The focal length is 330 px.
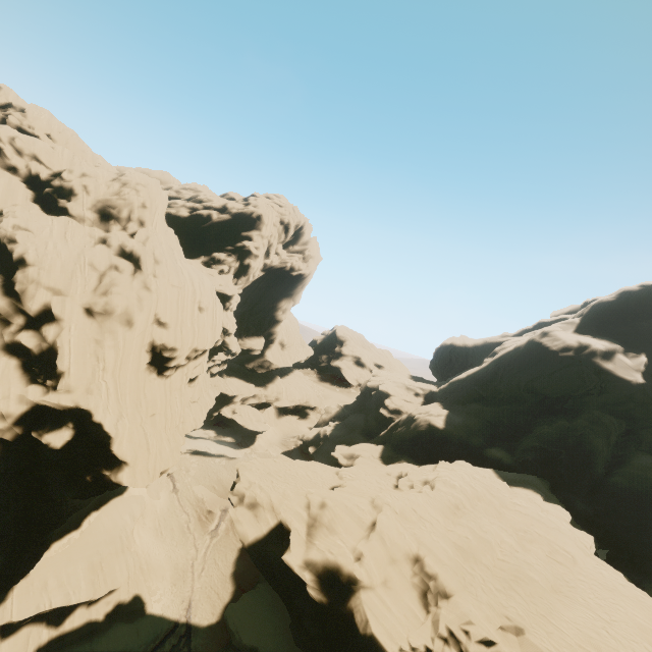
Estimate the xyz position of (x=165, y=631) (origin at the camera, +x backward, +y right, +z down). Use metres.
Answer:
(-33.38, -16.43, 31.24)

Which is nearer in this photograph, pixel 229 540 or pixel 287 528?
pixel 287 528

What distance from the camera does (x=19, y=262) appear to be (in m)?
29.7

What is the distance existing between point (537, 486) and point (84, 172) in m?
64.7

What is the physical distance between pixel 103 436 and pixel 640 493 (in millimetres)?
51676

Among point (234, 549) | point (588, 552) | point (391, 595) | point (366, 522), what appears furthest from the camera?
point (234, 549)

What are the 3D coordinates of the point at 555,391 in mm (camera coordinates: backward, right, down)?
(-43281, 30500, 8724)

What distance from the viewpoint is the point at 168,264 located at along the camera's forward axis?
123ft

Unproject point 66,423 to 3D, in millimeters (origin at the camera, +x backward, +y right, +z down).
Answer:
(-24891, -19796, 7428)

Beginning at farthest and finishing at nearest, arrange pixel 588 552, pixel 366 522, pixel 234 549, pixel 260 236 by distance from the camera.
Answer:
pixel 260 236 → pixel 234 549 → pixel 588 552 → pixel 366 522

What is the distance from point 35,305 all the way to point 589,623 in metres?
48.1

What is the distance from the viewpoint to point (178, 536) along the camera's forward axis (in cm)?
4344

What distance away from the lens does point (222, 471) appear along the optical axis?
5534 centimetres

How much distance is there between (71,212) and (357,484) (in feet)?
142

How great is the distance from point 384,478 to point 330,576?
14105 millimetres

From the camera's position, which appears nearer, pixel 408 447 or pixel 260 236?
pixel 408 447

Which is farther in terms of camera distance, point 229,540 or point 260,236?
point 260,236

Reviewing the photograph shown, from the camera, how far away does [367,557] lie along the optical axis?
22844 millimetres

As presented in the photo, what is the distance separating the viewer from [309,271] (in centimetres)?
6631

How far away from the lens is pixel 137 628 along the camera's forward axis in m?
32.4

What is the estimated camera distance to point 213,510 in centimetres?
4788

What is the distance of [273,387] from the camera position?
258ft

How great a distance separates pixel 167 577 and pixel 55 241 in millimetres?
39501
